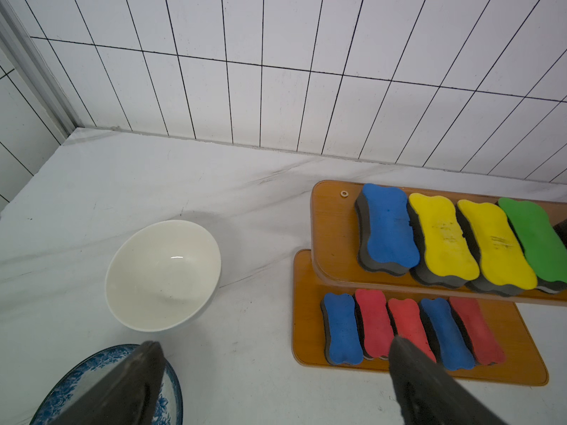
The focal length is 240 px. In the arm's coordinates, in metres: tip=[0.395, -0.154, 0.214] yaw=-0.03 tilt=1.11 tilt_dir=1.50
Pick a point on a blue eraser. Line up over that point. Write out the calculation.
Blue eraser: at (343, 343)
Spot straight below the gripper: (251, 383)
Gap right in the picture: about 0.095 m
Gap up in the picture: about 0.032 m
Picture right, in the arm's axes = (cos(yaw), sin(yaw)) = (cos(-0.03), sin(-0.03)) = (1.000, -0.030)
Picture up, in the arm's axes = (-sin(yaw), cos(yaw)) = (0.030, 1.000)
Move = gap right * picture right + gap up * picture up = 0.095 * (1.000, -0.030) + 0.032 * (0.030, 1.000) = (0.096, 0.029) m
Goal = tip + move = (0.395, -0.154) + (0.096, 0.029) = (0.491, -0.125) m
Length of the move = sqrt(0.096^2 + 0.029^2) = 0.100 m
Lined up before moving (within 0.02 m)? 0.100 >= 0.02, so no
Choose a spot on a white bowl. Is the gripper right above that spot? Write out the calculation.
White bowl: at (166, 266)
Spot straight below the gripper: (251, 383)
Gap right in the picture: about -0.116 m
Gap up in the picture: about 0.117 m
Picture right, in the arm's axes = (cos(yaw), sin(yaw)) = (cos(-0.03), sin(-0.03)) = (1.000, -0.030)
Picture up, in the arm's axes = (-sin(yaw), cos(yaw)) = (0.030, 1.000)
Move = gap right * picture right + gap up * picture up = -0.116 * (1.000, -0.030) + 0.117 * (0.030, 1.000) = (-0.112, 0.120) m
Goal = tip + move = (0.395, -0.154) + (-0.112, 0.120) = (0.283, -0.034) m
Length of the move = sqrt((-0.112)^2 + 0.120^2) = 0.164 m
Lined up (within 0.02 m)? 0.164 >= 0.02, so no
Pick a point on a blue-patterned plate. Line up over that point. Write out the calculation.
Blue-patterned plate: at (99, 363)
Spot straight below the gripper: (251, 383)
Gap right in the picture: about -0.141 m
Gap up in the picture: about 0.011 m
Picture right, in the arm's axes = (cos(yaw), sin(yaw)) = (cos(-0.03), sin(-0.03)) = (1.000, -0.030)
Picture up, in the arm's axes = (-sin(yaw), cos(yaw)) = (0.030, 1.000)
Move = gap right * picture right + gap up * picture up = -0.141 * (1.000, -0.030) + 0.011 * (0.030, 1.000) = (-0.141, 0.015) m
Goal = tip + move = (0.395, -0.154) + (-0.141, 0.015) = (0.254, -0.139) m
Length of the move = sqrt((-0.141)^2 + 0.015^2) = 0.142 m
Lined up before moving (within 0.02 m)? 0.142 >= 0.02, so no
